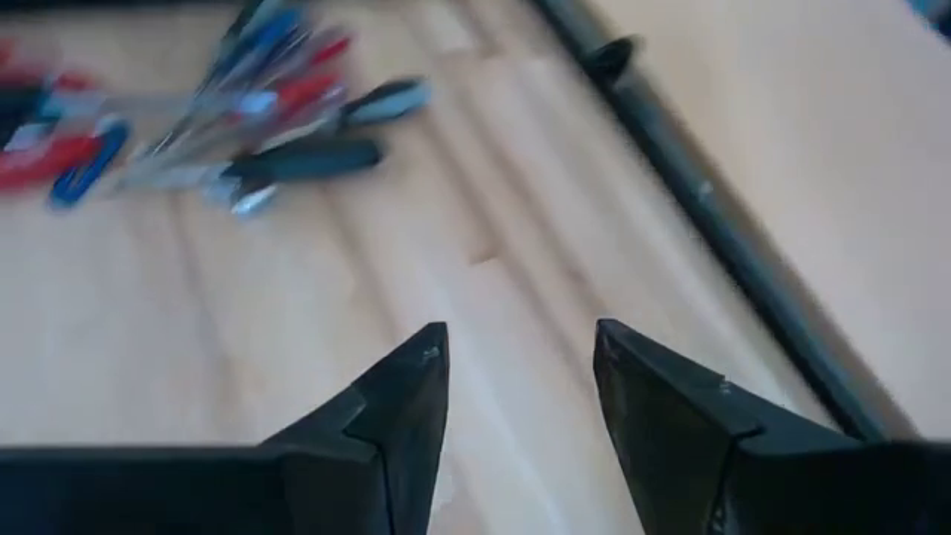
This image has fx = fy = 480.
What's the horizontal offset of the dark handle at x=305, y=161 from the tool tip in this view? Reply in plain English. Close to 136 millimetres to the left.
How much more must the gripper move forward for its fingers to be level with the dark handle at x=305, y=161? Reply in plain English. Around 266 millimetres forward.
